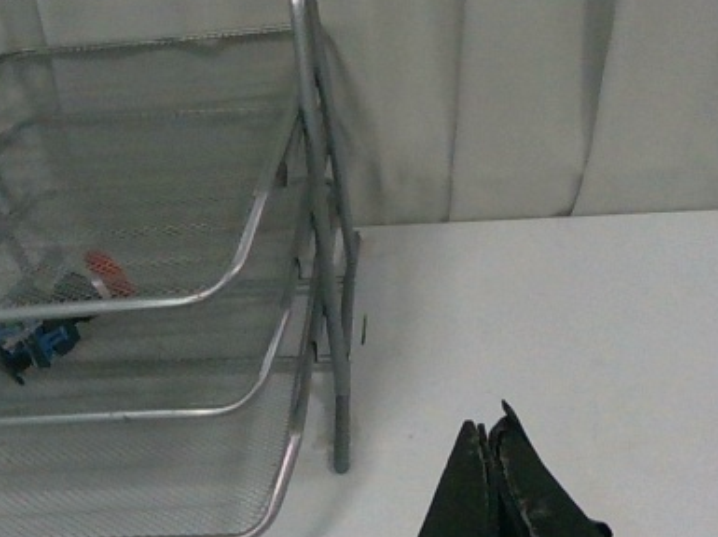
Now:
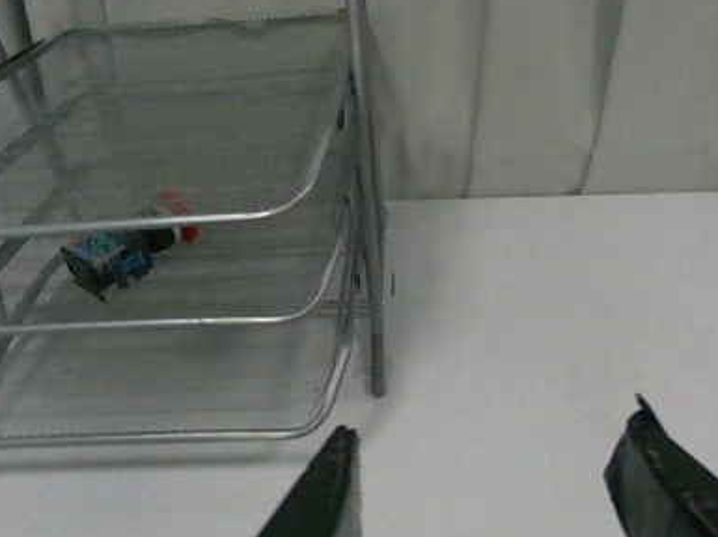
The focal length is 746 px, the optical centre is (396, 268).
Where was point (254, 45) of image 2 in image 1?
[208, 66]
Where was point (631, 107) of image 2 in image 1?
[625, 124]
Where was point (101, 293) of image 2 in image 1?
[18, 375]
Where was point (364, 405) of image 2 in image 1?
[326, 483]
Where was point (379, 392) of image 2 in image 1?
[343, 467]
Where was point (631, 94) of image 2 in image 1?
[625, 110]
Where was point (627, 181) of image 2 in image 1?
[622, 203]
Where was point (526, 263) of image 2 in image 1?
[512, 302]
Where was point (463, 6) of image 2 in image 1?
[438, 18]
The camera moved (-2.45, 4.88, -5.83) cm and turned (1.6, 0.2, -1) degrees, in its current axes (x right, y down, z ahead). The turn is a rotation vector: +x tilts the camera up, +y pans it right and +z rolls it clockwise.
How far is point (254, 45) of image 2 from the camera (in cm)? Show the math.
In image 1: (208, 66)
Lens distortion: small
Corrected for the turn = (208, 66) rotated by (-1.6, -0.2, 1) degrees = (210, 85)
Shift in x = 210 − 254 = -44 px
Pixels from centre = 210 − 396 = -186 px
Depth = (focal length × move right − pixels from centre × move ahead) ÷ shift = (746 × (-2.45) − (-186) × (-5.83)) ÷ (-44) = (-1827.7 − 1084.38) ÷ (-44) = -2912.08 ÷ (-44) = 66.2 cm
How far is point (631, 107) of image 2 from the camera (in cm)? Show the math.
In image 1: (625, 124)
Lens distortion: small
Corrected for the turn = (625, 124) rotated by (-1.6, -0.2, 1) degrees = (623, 150)
Shift in y = 150 − 107 = 43 px
Pixels from centre = 150 − 268 = -118 px
Depth = (focal length × move down − pixels from centre × move ahead) ÷ shift = (746 × 4.88 − (-118) × (-5.83)) ÷ 43 = (3640.48 − 687.94) ÷ 43 = 2952.54 ÷ 43 = 68.7 cm
